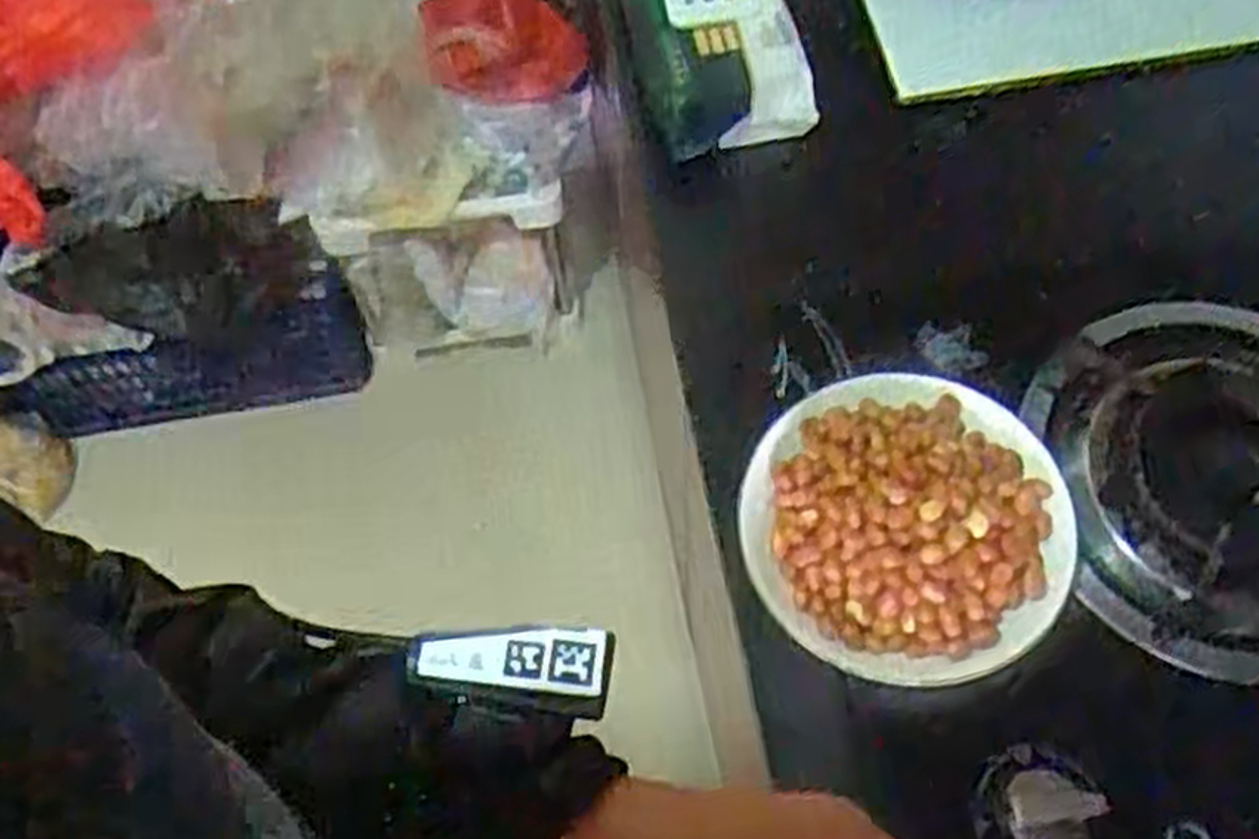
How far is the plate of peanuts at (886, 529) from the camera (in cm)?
64.3
